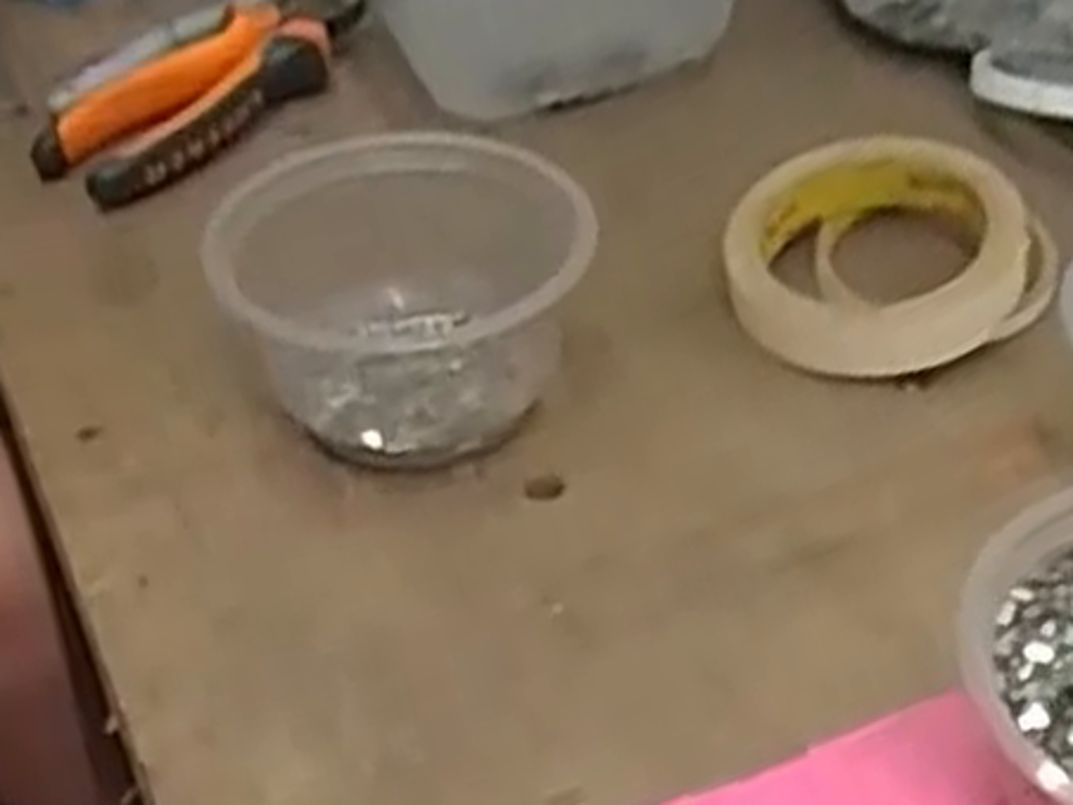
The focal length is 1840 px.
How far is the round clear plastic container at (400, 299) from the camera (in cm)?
57.9
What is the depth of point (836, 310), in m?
0.607
